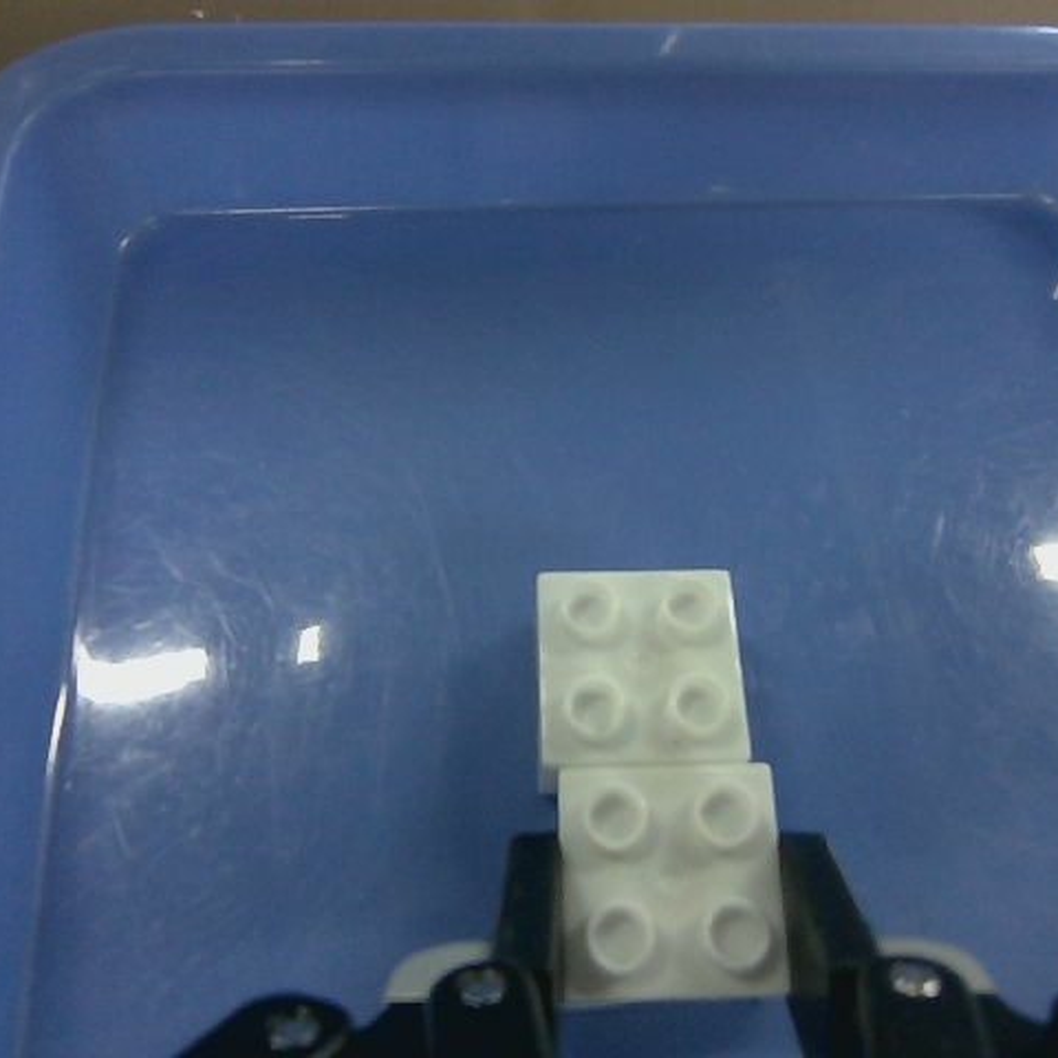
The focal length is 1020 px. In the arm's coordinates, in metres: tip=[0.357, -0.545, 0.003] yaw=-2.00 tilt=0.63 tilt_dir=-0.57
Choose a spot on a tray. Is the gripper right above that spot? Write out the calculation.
Tray: pixel (307, 336)
Going straight down, the gripper lands at: (670, 905)
Offset right in the picture ≈ -0.070 m
Offset up in the picture ≈ 0.111 m
Picture right, in the arm's axes = (cos(yaw), sin(yaw)) = (cos(-2.00), sin(-2.00)) = (-0.416, -0.909)
Picture up, in the arm's axes = (-sin(yaw), cos(yaw)) = (0.909, -0.416)
Move = offset right * picture right + offset up * picture up = -0.070 * (-0.416, -0.909) + 0.111 * (0.909, -0.416) = (0.130, 0.017) m
Goal = tip + move = (0.357, -0.545) + (0.130, 0.017) = (0.487, -0.528) m
Distance to move = sqrt(0.130^2 + 0.017^2) = 0.131 m
Lined up (within 0.02 m)? 0.131 >= 0.02, so no
